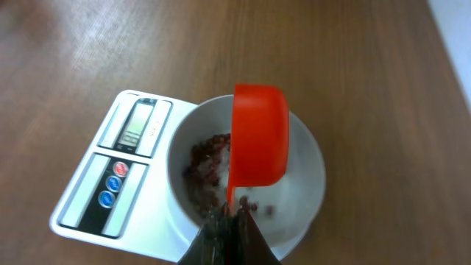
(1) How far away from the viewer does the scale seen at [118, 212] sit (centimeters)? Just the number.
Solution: 20.4
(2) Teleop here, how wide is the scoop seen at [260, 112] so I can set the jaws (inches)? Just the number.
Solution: 1.0
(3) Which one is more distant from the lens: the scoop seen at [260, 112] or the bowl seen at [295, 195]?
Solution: bowl
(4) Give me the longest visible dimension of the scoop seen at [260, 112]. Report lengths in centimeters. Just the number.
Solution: 4.7
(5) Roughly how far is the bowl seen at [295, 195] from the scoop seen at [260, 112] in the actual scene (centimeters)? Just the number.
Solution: 12.9
